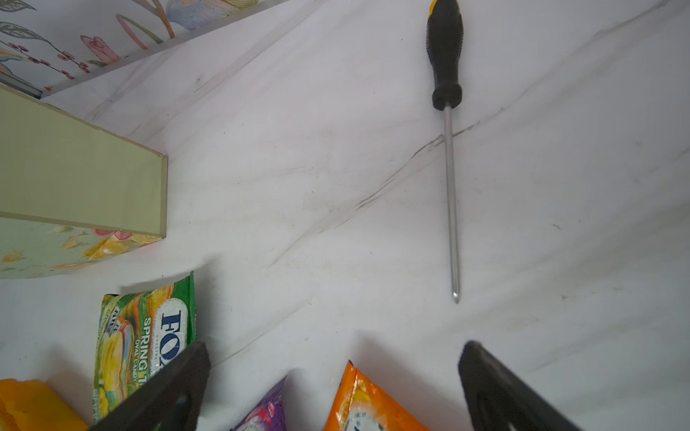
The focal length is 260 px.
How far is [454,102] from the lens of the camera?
21.8cm

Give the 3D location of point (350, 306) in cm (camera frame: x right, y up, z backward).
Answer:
(0.4, -7.3, -22.1)

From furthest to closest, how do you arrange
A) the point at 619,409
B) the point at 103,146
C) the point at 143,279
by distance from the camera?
the point at 143,279 > the point at 103,146 > the point at 619,409

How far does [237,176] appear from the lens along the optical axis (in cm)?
29.0

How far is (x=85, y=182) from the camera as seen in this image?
244 millimetres

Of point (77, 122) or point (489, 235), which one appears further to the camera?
point (77, 122)

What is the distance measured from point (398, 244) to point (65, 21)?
640mm

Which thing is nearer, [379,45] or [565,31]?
[565,31]

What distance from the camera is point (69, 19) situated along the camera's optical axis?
1.304 ft

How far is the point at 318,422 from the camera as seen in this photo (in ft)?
0.689

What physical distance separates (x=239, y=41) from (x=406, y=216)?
1.052 feet

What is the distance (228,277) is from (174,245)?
93mm

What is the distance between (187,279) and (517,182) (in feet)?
1.015

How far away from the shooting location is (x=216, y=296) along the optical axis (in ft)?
0.870

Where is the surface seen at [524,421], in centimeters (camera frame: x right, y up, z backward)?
(4.5, -4.8, -6.8)

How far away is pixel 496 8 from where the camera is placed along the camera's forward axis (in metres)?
0.236

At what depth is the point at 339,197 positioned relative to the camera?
0.805 feet

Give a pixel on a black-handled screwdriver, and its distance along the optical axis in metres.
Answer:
[445, 51], 0.219 metres
